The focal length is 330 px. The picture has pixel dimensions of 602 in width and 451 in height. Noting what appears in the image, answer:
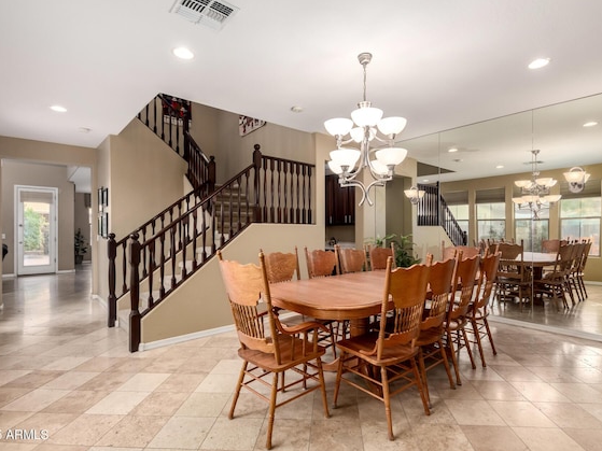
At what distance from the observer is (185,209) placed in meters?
5.74

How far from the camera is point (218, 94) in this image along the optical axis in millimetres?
3643

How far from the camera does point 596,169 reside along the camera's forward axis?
13.2 ft

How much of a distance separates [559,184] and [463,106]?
166cm

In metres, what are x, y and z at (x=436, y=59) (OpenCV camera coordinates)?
(1.19, -1.45, 2.80)

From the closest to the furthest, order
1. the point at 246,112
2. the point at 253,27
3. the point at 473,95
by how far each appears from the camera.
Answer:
1. the point at 253,27
2. the point at 473,95
3. the point at 246,112

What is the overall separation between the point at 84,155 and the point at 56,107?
2082 mm

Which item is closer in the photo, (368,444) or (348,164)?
(368,444)

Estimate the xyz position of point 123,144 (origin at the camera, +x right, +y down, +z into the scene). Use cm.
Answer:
(-279, -128, 531)

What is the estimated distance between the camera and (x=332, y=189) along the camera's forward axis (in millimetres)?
7419

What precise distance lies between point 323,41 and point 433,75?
124cm

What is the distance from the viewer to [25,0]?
85.0 inches

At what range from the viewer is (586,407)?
7.21 ft

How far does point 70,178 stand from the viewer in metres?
9.67

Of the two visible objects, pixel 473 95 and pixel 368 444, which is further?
pixel 473 95

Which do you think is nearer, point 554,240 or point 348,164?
point 348,164

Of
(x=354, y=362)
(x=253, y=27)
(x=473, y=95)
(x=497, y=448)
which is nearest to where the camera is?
(x=497, y=448)

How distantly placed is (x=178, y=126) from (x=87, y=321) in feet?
12.5

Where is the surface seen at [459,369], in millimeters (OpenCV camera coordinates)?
(1428, 1300, 2880)

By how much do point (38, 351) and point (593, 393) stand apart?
5048 mm

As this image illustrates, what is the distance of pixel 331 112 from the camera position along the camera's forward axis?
4.20 m

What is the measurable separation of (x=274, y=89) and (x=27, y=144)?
4492 millimetres

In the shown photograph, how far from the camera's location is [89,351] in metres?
3.49
